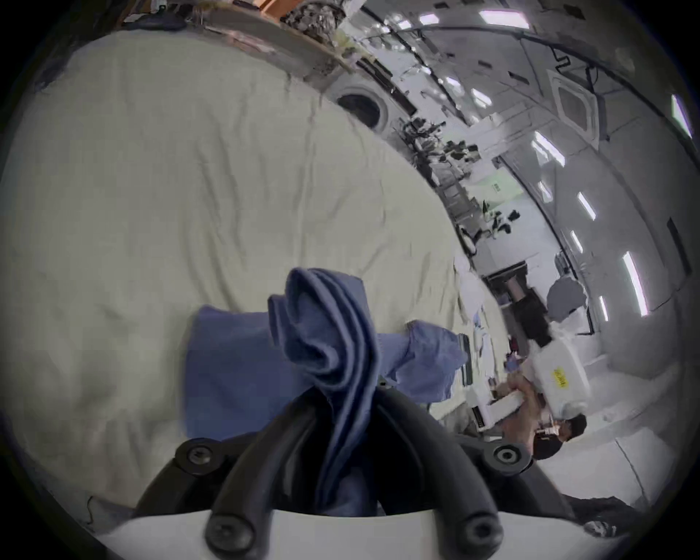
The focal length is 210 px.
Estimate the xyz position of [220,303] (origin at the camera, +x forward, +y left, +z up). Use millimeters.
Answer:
(168, 120, -21)

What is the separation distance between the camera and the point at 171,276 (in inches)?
5.40

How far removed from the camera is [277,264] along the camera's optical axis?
232 millimetres

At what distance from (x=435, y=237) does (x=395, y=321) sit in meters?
0.483

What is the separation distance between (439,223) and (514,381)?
0.773 meters

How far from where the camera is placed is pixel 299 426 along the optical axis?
66 millimetres

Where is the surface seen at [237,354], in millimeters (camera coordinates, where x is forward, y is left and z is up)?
(159, 99, -65)

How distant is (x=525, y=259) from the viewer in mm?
3731

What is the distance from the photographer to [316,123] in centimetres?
44.1

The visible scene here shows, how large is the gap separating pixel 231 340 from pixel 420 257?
1.649 ft

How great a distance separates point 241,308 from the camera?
18.2 centimetres

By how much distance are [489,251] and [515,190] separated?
1.745 m

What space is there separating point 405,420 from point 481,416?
0.311 metres

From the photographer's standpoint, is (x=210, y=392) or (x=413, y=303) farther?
(x=413, y=303)

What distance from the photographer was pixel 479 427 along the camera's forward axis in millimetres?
243

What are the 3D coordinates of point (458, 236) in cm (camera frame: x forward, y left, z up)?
(381.1, -221.3, 91.0)

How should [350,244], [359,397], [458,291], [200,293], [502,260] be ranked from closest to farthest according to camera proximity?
[359,397], [200,293], [350,244], [458,291], [502,260]

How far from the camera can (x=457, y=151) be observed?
3.531m

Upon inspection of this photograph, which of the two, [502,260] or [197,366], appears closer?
[197,366]

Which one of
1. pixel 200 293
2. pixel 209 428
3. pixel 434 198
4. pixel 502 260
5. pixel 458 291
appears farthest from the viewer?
pixel 502 260

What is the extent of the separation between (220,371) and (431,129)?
24.902 ft

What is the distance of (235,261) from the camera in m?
0.193

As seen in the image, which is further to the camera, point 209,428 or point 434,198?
point 434,198
